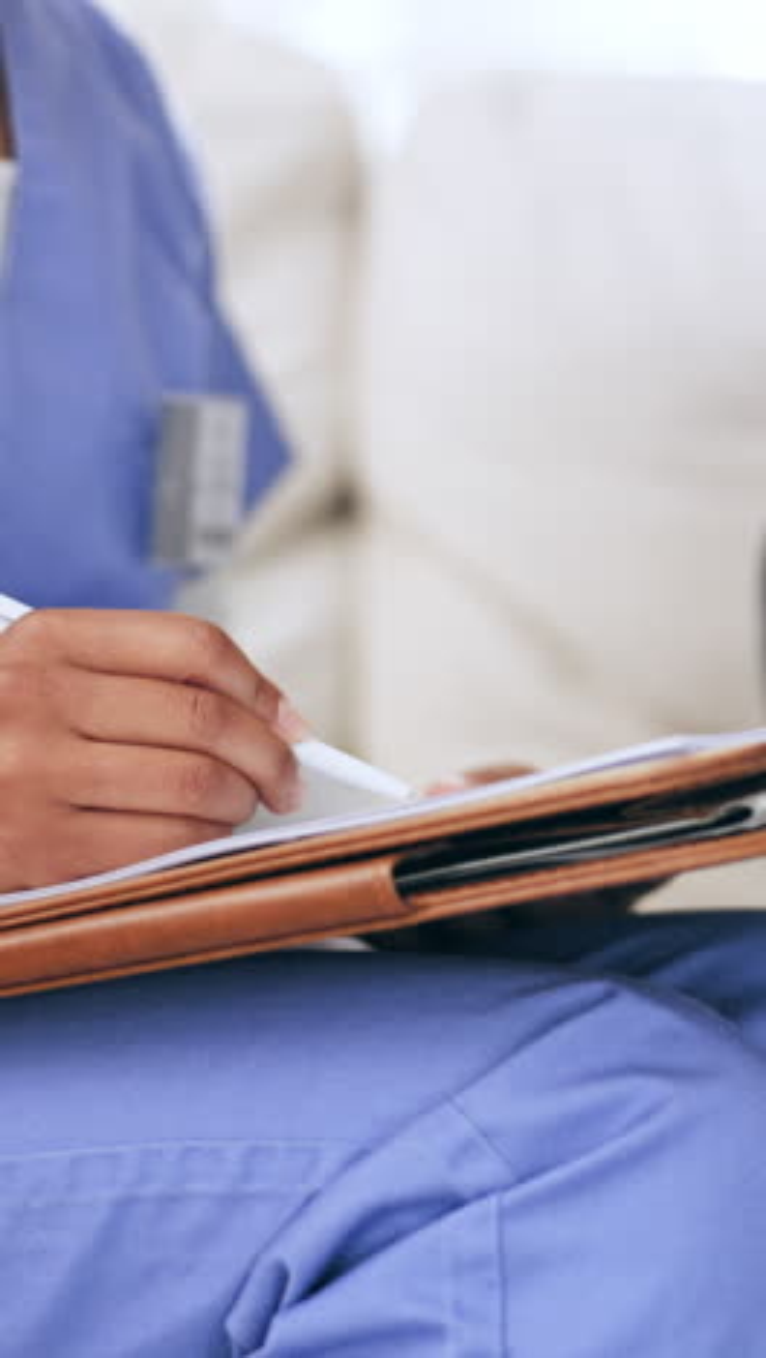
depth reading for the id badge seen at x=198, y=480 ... 984 millimetres
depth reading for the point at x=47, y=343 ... 898 millimetres
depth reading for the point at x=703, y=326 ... 1195 millimetres
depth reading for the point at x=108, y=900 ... 648 millimetres
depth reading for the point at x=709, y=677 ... 1235 millimetres
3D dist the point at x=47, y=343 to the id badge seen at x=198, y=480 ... 108 millimetres
